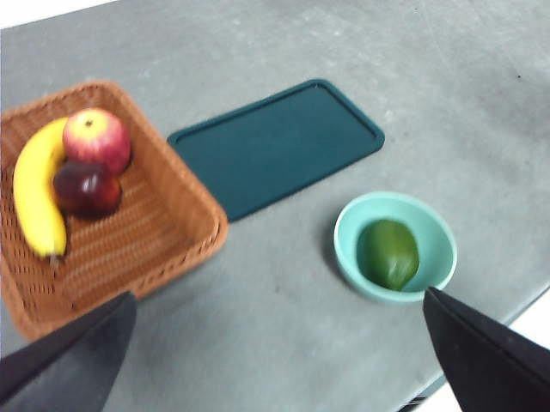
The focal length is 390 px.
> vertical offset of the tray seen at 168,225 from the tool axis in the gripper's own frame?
Shift 10.2 cm down.
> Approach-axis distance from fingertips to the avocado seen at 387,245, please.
25.5 cm.
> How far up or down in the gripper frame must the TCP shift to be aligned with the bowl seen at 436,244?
You'd move 11.0 cm down.
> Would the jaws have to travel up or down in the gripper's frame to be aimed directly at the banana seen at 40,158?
Go down.
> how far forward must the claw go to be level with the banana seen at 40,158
It's 31.4 cm.
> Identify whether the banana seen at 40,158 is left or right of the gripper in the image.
Left, I think.
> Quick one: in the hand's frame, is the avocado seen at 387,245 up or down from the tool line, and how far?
It's 10.6 cm down in the gripper's frame.
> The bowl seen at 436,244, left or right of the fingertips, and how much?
16.1 cm right or so.
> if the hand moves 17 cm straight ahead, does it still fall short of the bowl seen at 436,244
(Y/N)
Y
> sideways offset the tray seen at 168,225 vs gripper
It's 12.7 cm left.
